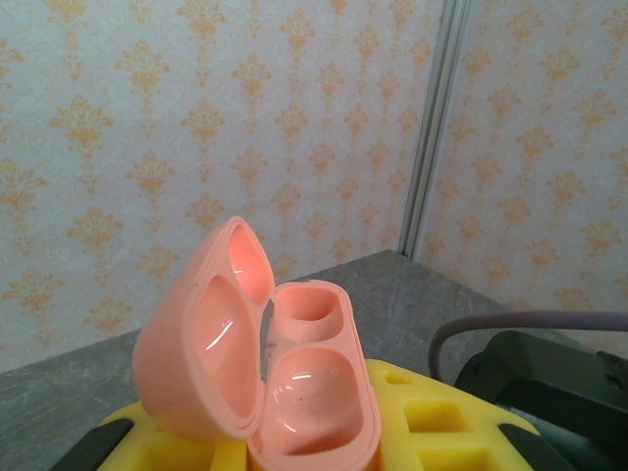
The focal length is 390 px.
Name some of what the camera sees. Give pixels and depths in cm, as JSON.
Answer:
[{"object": "salmon case", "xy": [314, 392], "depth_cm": 7.0}]

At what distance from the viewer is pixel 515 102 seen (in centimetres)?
67.2

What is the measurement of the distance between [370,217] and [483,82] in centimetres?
32.6

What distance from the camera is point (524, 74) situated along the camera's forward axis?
65.3 cm

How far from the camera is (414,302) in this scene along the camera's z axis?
0.677 metres

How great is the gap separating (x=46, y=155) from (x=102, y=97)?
3.38 inches

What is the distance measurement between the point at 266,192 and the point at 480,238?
0.448m

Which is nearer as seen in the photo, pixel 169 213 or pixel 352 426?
pixel 352 426

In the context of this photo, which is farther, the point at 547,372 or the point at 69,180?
the point at 69,180

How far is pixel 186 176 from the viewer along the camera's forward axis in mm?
515

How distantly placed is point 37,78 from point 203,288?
0.438m

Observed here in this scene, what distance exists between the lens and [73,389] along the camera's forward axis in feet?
1.438

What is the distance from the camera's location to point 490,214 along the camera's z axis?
0.746 m

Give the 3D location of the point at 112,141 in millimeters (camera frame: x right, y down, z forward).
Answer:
(-227, -109, 442)

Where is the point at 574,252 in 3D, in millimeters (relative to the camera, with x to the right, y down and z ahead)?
(448, 27, 646)

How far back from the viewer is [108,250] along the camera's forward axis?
484mm

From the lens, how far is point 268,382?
0.225ft

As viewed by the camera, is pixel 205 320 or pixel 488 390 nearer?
pixel 205 320
